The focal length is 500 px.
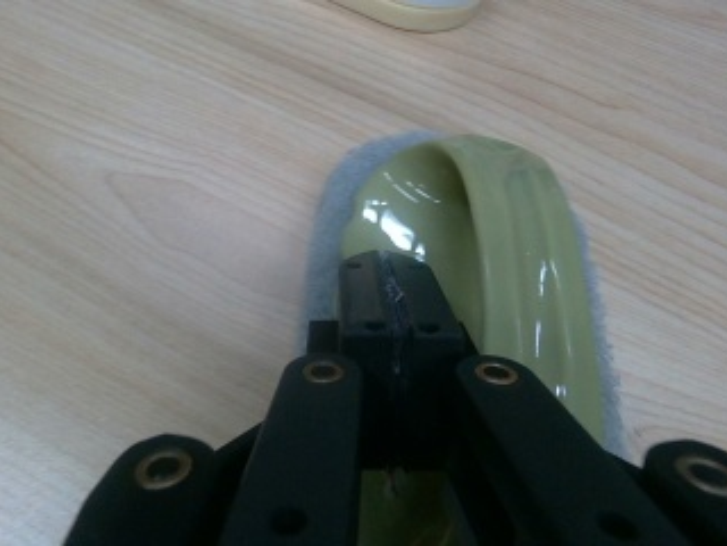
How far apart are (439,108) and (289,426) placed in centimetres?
15.8

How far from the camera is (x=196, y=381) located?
0.420 ft

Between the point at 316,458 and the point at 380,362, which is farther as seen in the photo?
the point at 380,362

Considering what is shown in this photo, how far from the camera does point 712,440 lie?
0.148 meters

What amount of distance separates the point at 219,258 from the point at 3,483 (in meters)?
0.077

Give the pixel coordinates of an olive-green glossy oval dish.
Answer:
[514,262]

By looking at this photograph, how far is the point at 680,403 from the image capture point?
0.152 meters

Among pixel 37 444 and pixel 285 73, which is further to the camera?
pixel 285 73

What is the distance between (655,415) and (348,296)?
0.110 metres

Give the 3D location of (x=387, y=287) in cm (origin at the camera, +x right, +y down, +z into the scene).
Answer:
(0.4, 0.3, 9.7)

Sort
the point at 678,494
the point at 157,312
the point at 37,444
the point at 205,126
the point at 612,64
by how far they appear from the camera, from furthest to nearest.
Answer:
the point at 612,64 → the point at 205,126 → the point at 157,312 → the point at 37,444 → the point at 678,494

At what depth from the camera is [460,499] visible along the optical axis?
0.073 metres

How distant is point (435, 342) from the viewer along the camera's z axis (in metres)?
0.080

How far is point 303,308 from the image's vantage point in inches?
5.62

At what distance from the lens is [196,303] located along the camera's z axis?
13.8 cm

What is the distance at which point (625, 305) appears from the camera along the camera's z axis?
16.4 cm

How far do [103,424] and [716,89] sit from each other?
27.1cm

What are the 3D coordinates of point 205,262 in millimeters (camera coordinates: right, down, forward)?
(-47, -3, 144)
